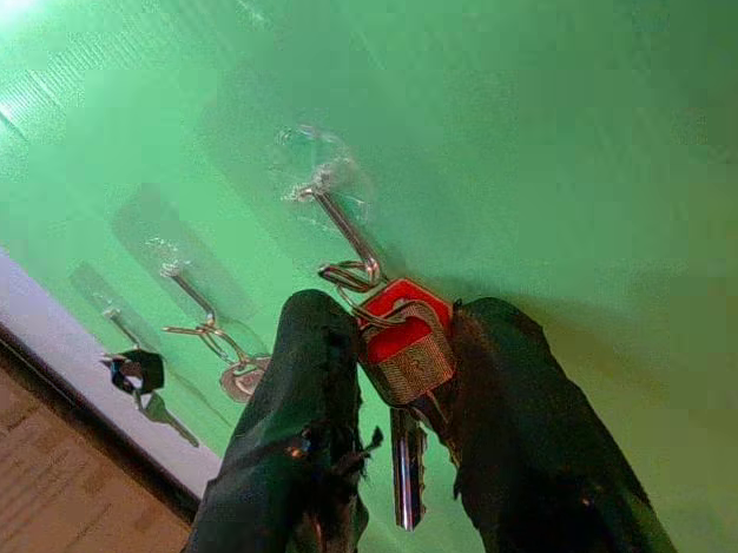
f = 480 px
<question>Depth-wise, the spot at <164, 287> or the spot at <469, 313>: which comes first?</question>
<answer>The spot at <469, 313></answer>
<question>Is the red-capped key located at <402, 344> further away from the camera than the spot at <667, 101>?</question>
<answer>Yes</answer>
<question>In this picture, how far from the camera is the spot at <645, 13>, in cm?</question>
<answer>6.6cm</answer>
